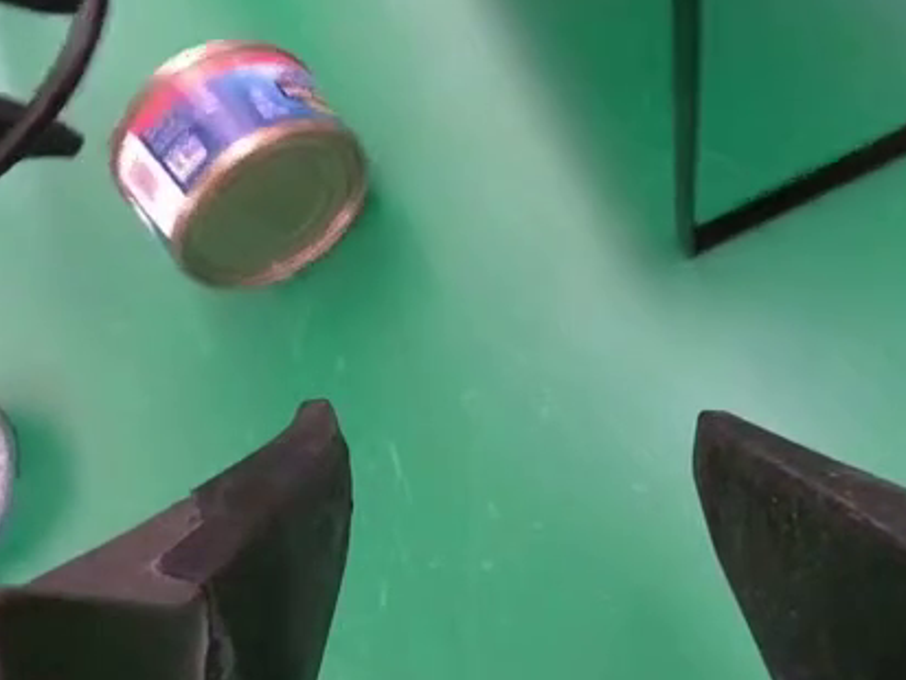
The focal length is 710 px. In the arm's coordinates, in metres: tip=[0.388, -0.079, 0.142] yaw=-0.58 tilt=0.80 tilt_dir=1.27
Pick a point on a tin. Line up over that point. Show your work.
Tin: at (235, 150)
Spot straight below the gripper: (609, 530)
Offset right in the image ≈ -0.105 m
Offset up in the image ≈ 0.114 m
Image right, in the arm's axes = (cos(yaw), sin(yaw)) = (cos(-0.58), sin(-0.58)) = (0.836, -0.548)
Image up, in the arm's axes = (-sin(yaw), cos(yaw)) = (0.548, 0.836)
Move = offset right × image right + offset up × image up = -0.105 × (0.836, -0.548) + 0.114 × (0.548, 0.836) = (-0.025, 0.153) m
New position = tip + move = (0.388, -0.079) + (-0.025, 0.153) = (0.363, 0.074) m
Length of the move = √((-0.025)² + 0.153²) = 0.155 m
Lined up to begin with (within 0.02 m)? 0.155 ≥ 0.02, so no
